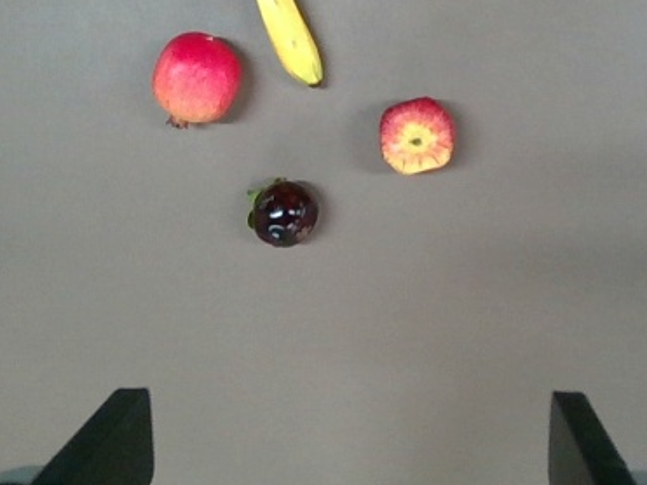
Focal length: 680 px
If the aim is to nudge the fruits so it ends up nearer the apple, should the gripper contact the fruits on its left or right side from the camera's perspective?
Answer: left
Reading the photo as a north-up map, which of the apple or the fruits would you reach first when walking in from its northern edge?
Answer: the apple
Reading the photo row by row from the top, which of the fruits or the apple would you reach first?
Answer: the apple
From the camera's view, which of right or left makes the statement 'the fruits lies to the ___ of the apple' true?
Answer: left
